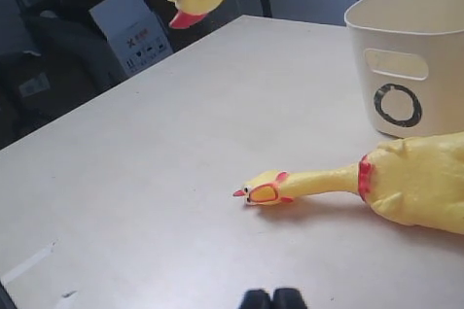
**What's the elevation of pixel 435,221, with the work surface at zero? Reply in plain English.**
It's 24 millimeters up.

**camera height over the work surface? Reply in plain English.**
It's 338 millimeters up.

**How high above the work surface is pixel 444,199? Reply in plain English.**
It's 46 millimeters up.

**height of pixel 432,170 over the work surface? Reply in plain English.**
It's 60 millimeters up.

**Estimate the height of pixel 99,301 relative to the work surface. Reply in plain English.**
Its height is 0 millimeters.

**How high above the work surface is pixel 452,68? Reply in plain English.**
It's 108 millimeters up.

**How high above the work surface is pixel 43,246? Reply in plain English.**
It's 0 millimeters up.

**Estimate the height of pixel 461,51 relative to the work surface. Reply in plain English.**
Its height is 125 millimeters.

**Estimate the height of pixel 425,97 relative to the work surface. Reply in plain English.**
Its height is 73 millimeters.

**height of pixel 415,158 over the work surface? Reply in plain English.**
It's 64 millimeters up.

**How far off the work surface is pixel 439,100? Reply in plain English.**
Its height is 71 millimeters.

